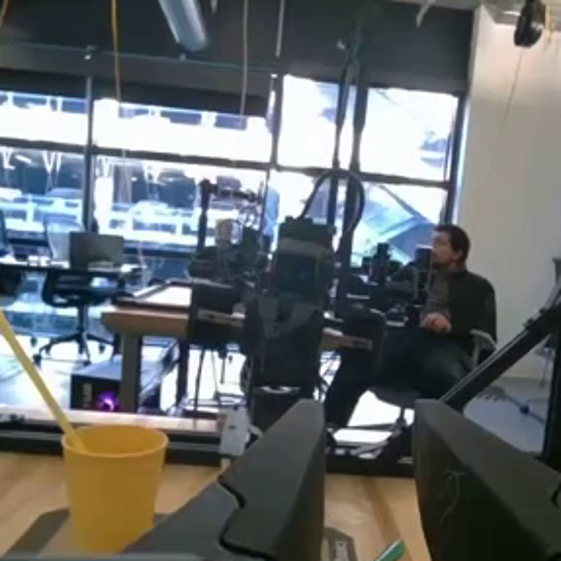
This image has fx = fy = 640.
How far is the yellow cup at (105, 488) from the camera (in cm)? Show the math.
True size ~ 6.8 cm
Opposite edges: (67, 488), (157, 488)
Apparent size = 157 - 67 = 90 px
Distance = focal length * true size / apparent size = 640 * 6.8 / 90 = 48.4 cm
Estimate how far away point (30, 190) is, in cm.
442.5
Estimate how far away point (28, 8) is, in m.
4.275
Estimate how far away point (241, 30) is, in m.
4.361
